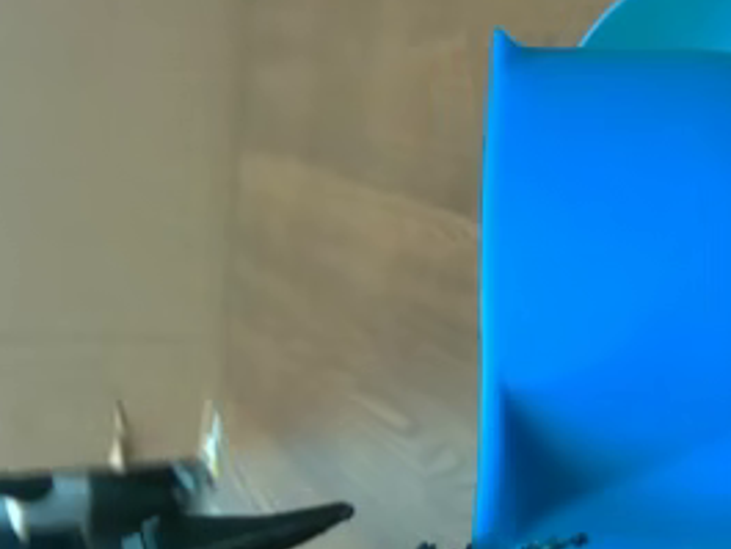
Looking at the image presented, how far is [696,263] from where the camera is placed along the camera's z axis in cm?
9.3

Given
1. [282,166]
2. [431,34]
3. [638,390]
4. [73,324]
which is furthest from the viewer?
[73,324]

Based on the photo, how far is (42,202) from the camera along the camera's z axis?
1.005m

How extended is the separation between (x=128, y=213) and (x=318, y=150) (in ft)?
0.971

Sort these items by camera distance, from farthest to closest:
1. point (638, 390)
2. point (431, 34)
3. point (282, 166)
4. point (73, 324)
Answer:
point (73, 324) → point (282, 166) → point (431, 34) → point (638, 390)

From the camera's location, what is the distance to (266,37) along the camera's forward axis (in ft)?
3.238

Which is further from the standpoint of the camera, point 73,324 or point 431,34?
point 73,324

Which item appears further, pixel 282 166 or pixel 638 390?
pixel 282 166

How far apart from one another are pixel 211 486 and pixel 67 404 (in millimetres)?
200

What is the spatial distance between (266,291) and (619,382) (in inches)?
34.93

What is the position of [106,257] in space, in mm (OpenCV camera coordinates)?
(-280, -18, 1046)

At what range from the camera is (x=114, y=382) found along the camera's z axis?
108.2 cm

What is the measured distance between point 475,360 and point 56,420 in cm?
63.4

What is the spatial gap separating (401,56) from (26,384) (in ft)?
1.949

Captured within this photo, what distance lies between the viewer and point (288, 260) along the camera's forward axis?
913 mm

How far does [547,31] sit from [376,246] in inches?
10.32

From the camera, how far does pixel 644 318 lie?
3.62 inches

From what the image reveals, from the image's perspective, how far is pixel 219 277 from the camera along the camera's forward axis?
1.109 m

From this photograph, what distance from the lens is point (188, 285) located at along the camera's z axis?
1.097m

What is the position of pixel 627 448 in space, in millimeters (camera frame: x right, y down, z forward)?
(28, 19, 93)

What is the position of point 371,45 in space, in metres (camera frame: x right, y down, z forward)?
(0.007, -0.190, 0.750)

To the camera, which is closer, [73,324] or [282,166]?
[282,166]

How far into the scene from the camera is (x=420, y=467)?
2.169 ft
